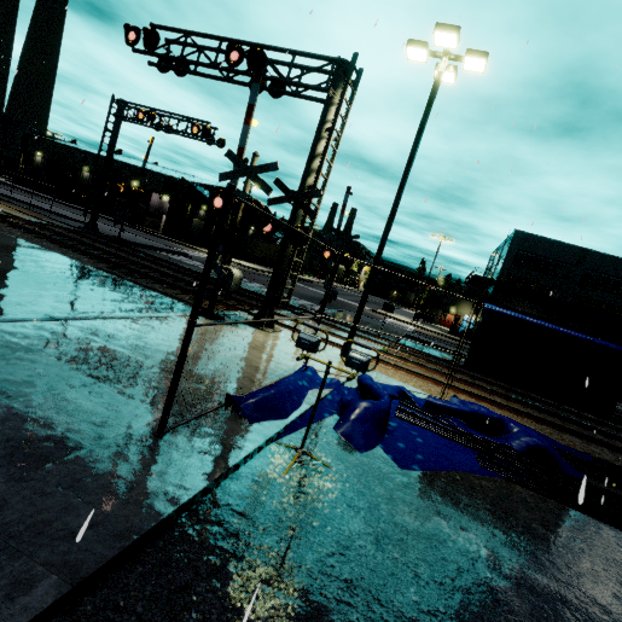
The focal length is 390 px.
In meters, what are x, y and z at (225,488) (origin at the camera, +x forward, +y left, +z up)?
(4.39, 0.95, -2.01)

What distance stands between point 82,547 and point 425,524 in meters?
3.80

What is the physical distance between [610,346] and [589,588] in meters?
7.35

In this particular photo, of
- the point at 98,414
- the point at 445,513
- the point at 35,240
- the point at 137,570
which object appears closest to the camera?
the point at 137,570

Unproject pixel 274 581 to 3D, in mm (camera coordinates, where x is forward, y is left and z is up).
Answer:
(3322, 302, -2347)

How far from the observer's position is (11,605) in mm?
2447

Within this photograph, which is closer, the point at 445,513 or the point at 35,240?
the point at 445,513

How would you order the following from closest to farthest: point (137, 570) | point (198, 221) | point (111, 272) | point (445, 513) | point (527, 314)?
1. point (137, 570)
2. point (445, 513)
3. point (111, 272)
4. point (527, 314)
5. point (198, 221)

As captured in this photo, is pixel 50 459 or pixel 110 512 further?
pixel 50 459

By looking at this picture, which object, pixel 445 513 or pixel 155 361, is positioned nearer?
pixel 445 513

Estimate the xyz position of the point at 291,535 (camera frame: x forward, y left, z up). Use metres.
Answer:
(3.94, 0.18, -2.31)

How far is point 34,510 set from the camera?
126 inches

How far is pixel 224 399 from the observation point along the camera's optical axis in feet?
21.2

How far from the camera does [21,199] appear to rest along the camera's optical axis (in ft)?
116

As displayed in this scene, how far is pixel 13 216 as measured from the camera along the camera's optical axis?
854 inches

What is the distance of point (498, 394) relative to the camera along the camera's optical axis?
14084 mm

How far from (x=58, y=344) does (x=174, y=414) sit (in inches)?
107

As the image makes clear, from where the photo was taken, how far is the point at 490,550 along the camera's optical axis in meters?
4.67

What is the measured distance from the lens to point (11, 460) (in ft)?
12.1

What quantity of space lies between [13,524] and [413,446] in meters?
5.94

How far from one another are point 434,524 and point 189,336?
12.8ft

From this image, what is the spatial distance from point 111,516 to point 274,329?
32.5 feet

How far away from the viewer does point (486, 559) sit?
14.6 ft
